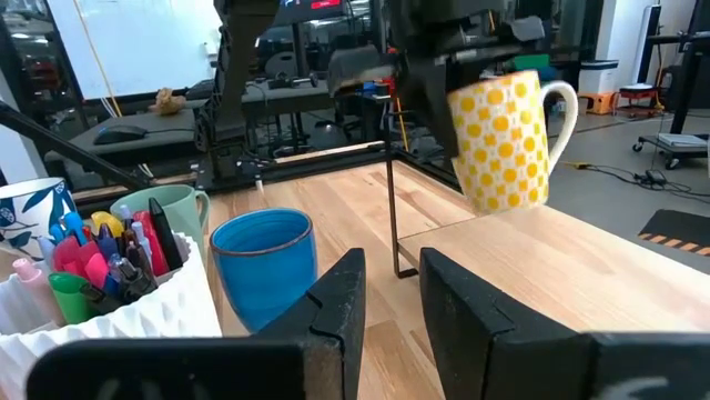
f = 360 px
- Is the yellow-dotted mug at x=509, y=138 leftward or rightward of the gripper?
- Easy: right.
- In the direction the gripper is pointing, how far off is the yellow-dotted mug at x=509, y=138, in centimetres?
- Around 18.2 cm to go.
